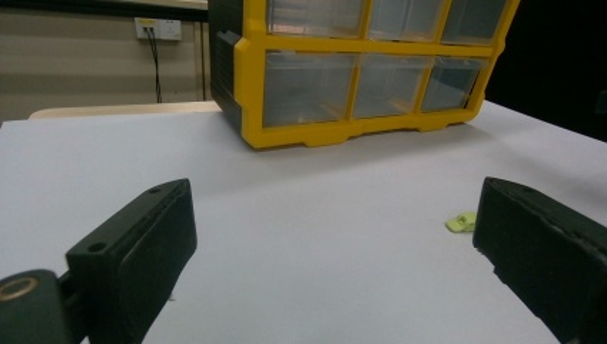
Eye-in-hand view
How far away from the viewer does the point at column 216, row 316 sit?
17 centimetres

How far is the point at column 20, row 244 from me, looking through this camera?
20 centimetres

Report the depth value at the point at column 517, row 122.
55 centimetres

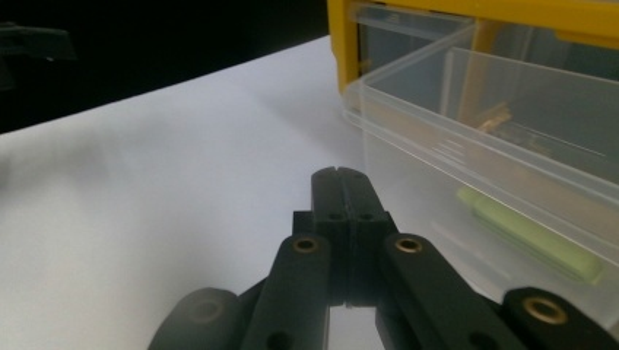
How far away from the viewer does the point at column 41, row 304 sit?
19 centimetres

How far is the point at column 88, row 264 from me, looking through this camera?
21 centimetres

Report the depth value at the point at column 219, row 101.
39 centimetres

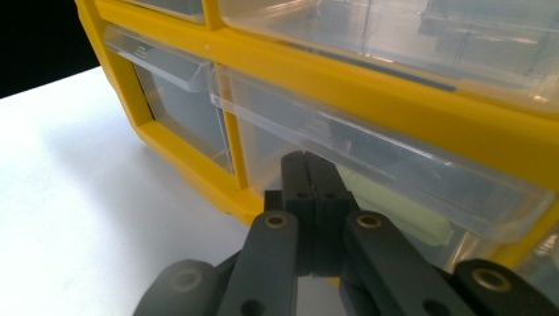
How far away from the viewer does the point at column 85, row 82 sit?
37 centimetres

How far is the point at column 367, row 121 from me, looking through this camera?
8 centimetres

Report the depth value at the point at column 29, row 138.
27 centimetres

